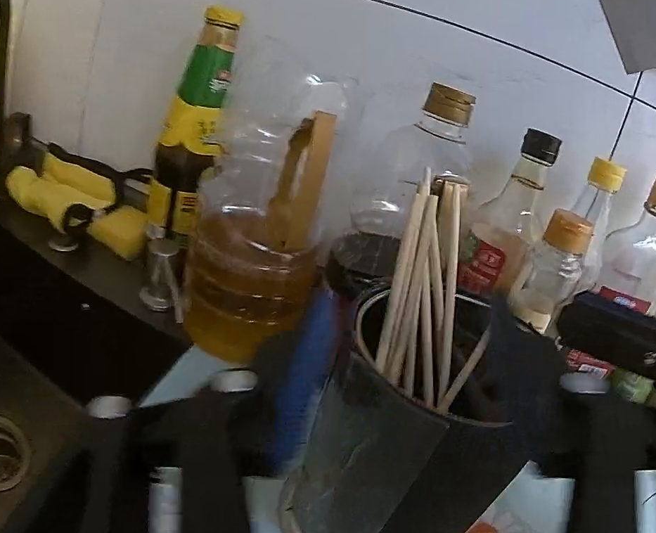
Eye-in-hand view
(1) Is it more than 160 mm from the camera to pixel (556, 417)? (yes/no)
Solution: no
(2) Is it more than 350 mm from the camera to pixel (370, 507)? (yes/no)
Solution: no
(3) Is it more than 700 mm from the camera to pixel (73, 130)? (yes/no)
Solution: no
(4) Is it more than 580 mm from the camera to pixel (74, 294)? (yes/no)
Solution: no
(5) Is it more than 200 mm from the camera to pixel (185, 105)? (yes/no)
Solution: yes
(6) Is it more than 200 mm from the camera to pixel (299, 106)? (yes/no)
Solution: yes
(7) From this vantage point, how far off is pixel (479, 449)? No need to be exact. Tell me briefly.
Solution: Approximately 141 mm.
